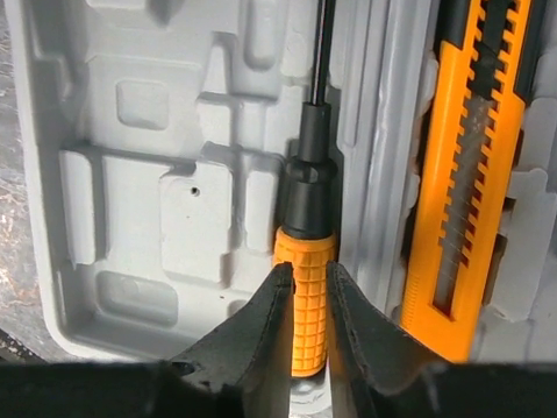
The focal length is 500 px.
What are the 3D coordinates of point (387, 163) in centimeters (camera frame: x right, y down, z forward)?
(3.2, -1.3, 14.3)

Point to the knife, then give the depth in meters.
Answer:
[473, 142], 0.139 meters

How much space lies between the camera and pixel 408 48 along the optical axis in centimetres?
13.2

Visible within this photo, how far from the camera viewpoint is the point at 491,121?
0.14 m

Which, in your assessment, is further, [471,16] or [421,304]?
[421,304]

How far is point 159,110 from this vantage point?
180 millimetres

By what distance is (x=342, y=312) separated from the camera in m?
0.10

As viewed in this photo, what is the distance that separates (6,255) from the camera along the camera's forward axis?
9.23 inches

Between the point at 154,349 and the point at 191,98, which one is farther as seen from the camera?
the point at 154,349

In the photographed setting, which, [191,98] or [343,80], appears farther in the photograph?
[191,98]

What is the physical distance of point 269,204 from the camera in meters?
0.16

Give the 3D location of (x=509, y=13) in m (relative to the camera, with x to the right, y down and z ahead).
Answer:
(0.059, -0.050, 0.124)

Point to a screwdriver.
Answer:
(309, 313)

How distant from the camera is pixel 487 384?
3.2 centimetres

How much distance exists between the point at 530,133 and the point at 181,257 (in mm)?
121

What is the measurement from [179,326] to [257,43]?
0.373 feet

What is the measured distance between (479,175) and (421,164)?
1.7 cm

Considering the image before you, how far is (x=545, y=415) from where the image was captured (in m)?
0.03

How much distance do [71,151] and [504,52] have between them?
147 mm
